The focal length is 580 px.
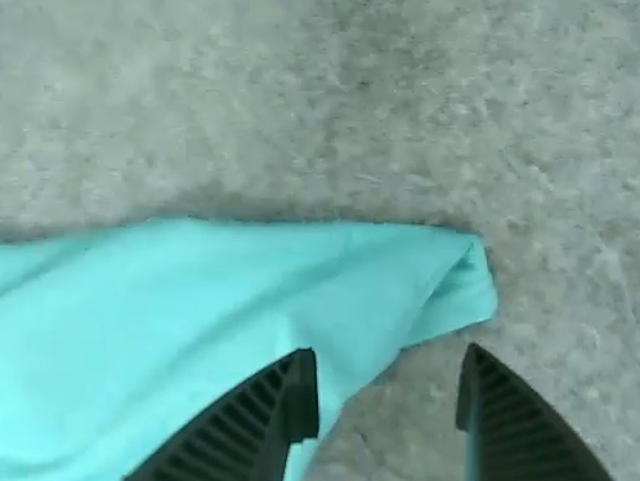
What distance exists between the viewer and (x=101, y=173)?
289 mm

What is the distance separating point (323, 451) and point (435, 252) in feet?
0.354

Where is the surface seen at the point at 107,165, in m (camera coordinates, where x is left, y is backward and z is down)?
(0.102, -0.289, -0.036)

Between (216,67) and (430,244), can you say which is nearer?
(430,244)

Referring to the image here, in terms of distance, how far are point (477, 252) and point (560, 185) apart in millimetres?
50

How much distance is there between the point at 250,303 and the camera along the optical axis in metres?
0.263

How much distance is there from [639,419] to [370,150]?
17.4cm

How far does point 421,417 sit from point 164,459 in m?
0.189

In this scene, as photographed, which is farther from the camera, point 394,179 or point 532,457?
point 394,179

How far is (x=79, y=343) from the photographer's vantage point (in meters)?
0.270

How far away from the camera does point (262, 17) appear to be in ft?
0.924

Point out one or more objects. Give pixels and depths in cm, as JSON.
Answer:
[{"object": "teal shirt", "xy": [184, 306], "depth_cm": 26.6}]

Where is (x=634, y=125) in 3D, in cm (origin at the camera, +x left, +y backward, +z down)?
(-14.2, -25.9, -5.2)

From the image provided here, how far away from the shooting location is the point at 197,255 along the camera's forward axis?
0.265 m

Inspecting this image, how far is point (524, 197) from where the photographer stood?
264 mm

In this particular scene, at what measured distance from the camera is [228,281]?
0.264 meters

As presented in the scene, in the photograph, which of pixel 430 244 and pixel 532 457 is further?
pixel 430 244

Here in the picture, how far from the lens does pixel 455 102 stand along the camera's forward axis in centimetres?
26.9
